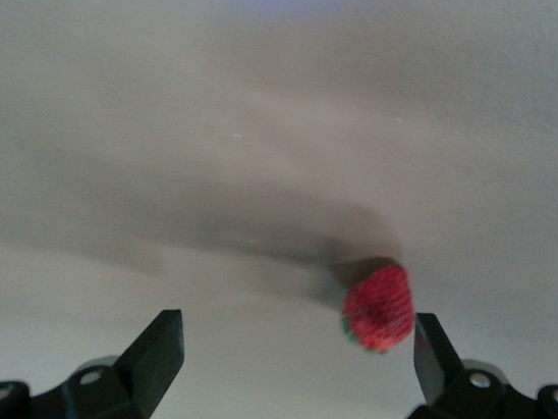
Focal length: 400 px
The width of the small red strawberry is 3.3 centimeters.
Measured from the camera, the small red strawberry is 17.0 centimeters away.
